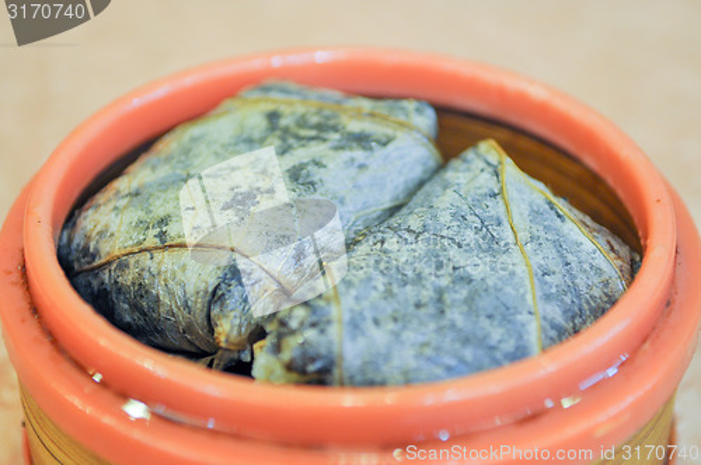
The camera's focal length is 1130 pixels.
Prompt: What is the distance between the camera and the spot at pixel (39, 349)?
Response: 272 mm

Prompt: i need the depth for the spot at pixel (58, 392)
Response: 263 mm

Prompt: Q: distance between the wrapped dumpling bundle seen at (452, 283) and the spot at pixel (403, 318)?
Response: 18 mm

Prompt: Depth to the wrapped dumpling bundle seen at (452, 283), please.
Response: 281 mm

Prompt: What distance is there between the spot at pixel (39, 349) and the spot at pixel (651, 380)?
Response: 146 mm

